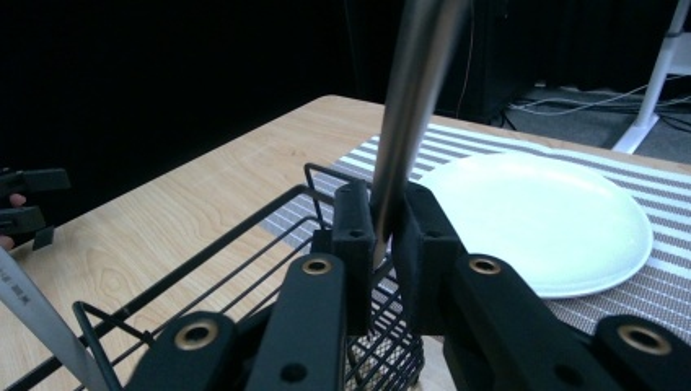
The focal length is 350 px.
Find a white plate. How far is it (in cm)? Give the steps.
Location: (538, 214)
Opposite edges: (454, 161), (632, 275)
Apparent span = √((632 - 454)² + (275 - 161)²) = 211 px
Real span ≈ 19.8 cm
Distance = focal length × real span / apparent span = 350 × 19.8 / 211 = 32.8 cm
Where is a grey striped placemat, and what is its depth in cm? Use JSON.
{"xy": [654, 297], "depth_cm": 25.1}
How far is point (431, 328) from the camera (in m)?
0.081
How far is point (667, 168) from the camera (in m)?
0.363
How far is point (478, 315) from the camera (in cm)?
6.1
